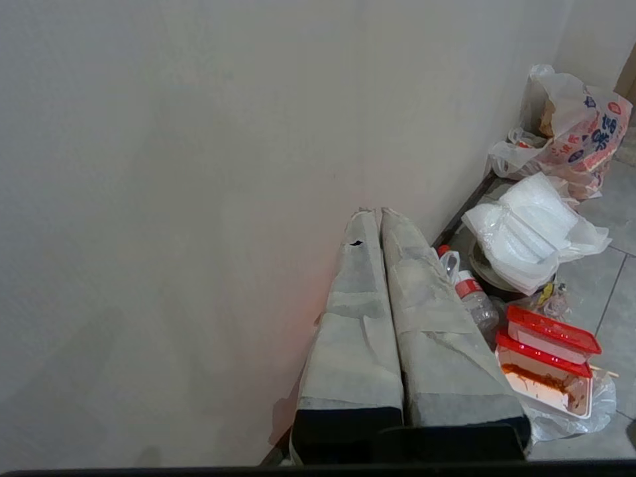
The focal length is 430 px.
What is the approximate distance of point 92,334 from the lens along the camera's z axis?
312 mm

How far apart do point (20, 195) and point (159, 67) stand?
10.7 cm

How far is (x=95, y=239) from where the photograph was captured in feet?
0.927

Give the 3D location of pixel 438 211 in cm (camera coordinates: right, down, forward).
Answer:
(25.1, -5.7, 88.8)

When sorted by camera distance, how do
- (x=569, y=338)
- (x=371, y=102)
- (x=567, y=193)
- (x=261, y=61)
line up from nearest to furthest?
(x=261, y=61), (x=371, y=102), (x=569, y=338), (x=567, y=193)

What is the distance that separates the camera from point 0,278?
247 mm

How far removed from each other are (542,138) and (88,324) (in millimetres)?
1182

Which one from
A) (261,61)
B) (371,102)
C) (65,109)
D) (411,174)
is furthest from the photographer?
(411,174)

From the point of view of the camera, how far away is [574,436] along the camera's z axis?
70.3 cm

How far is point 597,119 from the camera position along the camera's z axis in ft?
3.240

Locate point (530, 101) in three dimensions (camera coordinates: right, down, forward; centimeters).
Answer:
(54.9, -35.3, 108.6)

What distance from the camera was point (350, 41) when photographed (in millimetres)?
406

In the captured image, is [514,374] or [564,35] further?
[564,35]

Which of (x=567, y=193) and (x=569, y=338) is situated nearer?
(x=569, y=338)

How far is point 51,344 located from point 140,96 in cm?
17.1

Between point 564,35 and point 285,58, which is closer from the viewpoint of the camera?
point 285,58

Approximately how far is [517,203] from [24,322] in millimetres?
877

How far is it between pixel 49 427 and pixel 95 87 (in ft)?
0.797

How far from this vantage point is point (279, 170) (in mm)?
403

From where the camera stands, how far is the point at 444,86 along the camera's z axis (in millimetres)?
632

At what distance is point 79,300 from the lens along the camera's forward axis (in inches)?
11.53

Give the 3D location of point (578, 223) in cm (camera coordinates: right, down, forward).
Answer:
(53.8, -3.1, 86.1)

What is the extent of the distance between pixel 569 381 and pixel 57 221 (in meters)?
0.801
